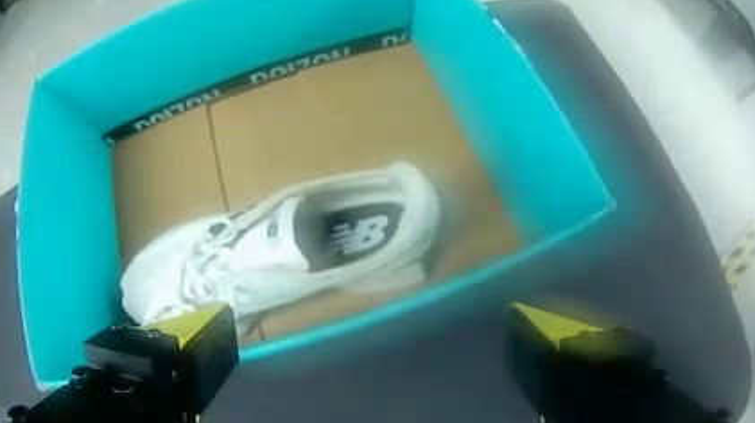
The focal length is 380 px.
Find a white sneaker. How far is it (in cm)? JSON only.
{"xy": [357, 232], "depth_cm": 29.7}
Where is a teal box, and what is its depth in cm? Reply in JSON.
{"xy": [293, 8], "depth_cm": 33.1}
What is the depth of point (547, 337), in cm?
7.9
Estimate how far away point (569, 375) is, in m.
0.07
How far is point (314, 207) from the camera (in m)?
0.27
